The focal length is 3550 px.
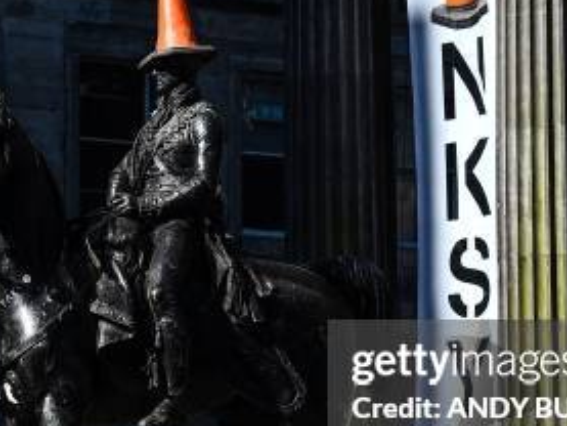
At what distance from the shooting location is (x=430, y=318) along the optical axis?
1105 inches

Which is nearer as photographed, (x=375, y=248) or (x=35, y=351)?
(x=35, y=351)

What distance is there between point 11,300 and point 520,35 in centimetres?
698

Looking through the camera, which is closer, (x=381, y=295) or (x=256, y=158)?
(x=381, y=295)

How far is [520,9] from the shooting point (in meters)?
26.9

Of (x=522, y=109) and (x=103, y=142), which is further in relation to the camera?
(x=103, y=142)

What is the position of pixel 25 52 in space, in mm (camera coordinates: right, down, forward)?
(-3180, -1982, 43745)

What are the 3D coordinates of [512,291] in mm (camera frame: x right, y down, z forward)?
(1727, 594, 26784)

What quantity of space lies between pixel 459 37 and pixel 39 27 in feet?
53.5

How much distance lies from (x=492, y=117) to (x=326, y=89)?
2735 millimetres

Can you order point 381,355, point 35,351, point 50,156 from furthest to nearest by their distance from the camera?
1. point 50,156
2. point 381,355
3. point 35,351

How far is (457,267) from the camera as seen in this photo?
2812cm

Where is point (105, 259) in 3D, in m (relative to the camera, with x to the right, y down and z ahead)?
(-1.09, 0.28, 21.62)

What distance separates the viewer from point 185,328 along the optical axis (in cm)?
2133

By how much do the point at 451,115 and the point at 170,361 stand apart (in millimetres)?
7594

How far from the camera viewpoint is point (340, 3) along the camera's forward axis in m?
30.5

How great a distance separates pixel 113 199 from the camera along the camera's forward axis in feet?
72.0

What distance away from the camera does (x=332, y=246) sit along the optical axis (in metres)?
29.9

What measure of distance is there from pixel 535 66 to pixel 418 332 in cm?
243

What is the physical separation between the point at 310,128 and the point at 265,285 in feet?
28.1

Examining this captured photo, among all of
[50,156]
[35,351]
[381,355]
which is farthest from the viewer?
[50,156]

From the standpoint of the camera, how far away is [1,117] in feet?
69.0

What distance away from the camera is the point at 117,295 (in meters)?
21.4
